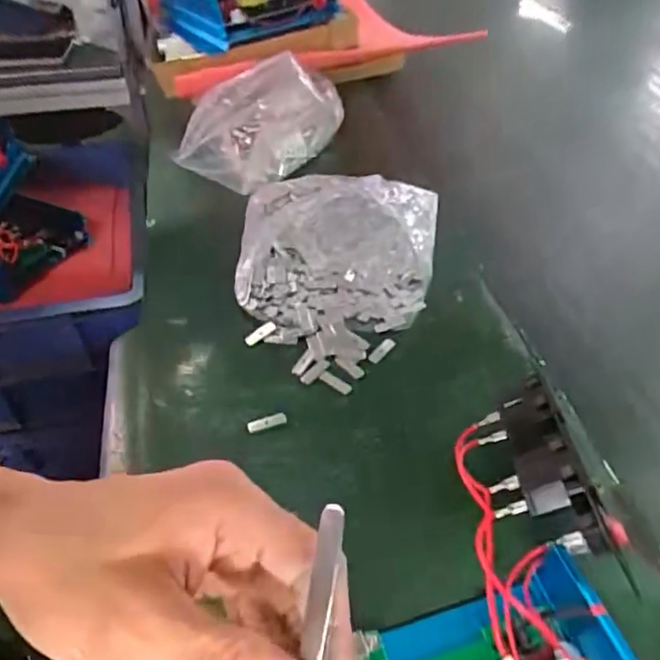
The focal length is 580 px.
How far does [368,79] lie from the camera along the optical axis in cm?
75.9

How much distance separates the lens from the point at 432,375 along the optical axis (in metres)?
0.401

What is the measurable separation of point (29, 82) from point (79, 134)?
90 mm

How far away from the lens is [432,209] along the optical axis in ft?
1.820

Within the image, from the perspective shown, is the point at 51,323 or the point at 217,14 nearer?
the point at 217,14

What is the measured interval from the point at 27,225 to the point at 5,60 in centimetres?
24.1

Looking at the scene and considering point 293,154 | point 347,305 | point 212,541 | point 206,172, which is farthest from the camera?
point 293,154

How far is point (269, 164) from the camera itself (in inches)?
22.85

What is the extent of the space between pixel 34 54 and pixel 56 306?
1.364ft

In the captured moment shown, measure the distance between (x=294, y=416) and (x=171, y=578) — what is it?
20.0cm

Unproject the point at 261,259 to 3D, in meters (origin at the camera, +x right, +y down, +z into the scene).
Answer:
(-0.055, -0.057, 0.466)

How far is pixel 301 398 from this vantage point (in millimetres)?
393

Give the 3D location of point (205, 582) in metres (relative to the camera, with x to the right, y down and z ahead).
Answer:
(-0.046, 0.092, 0.211)

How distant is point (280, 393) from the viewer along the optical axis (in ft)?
1.303

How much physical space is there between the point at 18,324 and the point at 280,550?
58.2cm

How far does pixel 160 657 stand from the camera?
172mm

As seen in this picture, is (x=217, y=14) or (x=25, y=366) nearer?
(x=217, y=14)

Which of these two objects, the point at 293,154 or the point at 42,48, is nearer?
the point at 293,154

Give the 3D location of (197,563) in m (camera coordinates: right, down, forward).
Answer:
(-0.043, 0.076, 0.187)

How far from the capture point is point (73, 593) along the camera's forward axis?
0.174m

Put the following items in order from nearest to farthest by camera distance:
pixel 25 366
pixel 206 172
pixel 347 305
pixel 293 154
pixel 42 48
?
pixel 347 305 → pixel 206 172 → pixel 293 154 → pixel 25 366 → pixel 42 48

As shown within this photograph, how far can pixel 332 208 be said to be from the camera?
18.70 inches

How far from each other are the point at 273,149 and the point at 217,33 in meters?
0.143
